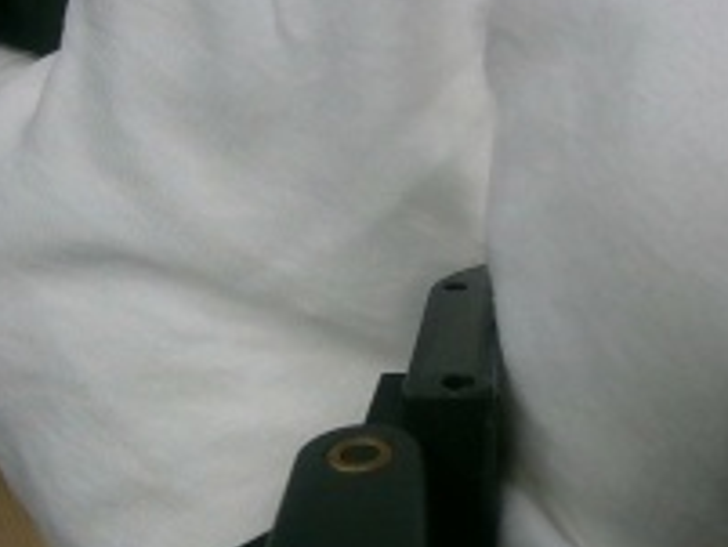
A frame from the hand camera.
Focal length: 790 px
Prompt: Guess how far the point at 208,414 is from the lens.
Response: Close to 108 mm.

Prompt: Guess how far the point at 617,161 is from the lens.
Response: Close to 74 mm.

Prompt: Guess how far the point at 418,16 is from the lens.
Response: Close to 102 mm.

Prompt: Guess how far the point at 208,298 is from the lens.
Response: Close to 115 mm.

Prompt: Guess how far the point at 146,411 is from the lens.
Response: Close to 110 mm.

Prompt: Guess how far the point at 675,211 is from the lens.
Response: Close to 69 mm.

